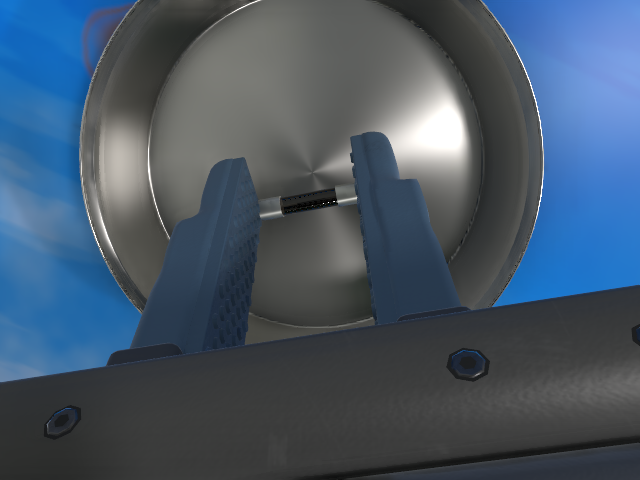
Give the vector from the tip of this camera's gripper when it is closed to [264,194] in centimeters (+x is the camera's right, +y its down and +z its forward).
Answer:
(-1.7, 0.1, 4.6)

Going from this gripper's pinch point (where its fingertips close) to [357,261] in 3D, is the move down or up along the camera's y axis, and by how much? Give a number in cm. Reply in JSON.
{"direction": "down", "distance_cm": 2.8}

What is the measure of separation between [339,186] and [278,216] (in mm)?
20

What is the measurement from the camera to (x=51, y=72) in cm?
20.3

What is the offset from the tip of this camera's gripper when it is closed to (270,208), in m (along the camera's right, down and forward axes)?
(-0.010, 0.010, 0.000)

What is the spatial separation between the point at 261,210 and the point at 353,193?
28mm

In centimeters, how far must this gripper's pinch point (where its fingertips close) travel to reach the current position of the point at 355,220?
5.1

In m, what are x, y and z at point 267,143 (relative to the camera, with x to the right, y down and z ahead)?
(-0.020, -0.036, 0.193)

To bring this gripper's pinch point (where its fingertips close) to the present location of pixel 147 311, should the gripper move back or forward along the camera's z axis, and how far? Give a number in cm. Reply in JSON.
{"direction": "back", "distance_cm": 5.3}

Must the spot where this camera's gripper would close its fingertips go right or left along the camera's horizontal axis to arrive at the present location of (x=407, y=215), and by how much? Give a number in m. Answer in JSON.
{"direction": "right", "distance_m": 0.023}

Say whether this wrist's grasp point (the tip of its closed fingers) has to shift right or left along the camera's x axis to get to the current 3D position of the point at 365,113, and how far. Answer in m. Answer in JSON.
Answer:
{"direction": "right", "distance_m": 0.021}

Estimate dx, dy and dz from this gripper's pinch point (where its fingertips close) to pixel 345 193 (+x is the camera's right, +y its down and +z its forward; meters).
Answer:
(0.012, 0.005, -0.002)

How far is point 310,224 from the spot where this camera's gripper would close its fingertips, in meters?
0.05

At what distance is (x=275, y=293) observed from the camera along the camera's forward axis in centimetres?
20.8

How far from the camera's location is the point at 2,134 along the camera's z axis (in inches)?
8.29

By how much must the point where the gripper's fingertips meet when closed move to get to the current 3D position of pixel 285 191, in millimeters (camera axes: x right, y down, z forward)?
(-9, 0, 45)

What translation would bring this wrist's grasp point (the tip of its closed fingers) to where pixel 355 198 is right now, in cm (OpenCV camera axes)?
(1.5, 0.7, -0.2)

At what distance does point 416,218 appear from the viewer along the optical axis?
0.11 meters

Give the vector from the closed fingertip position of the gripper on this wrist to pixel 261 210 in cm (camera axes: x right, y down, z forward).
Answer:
(-1.3, 1.0, 0.1)
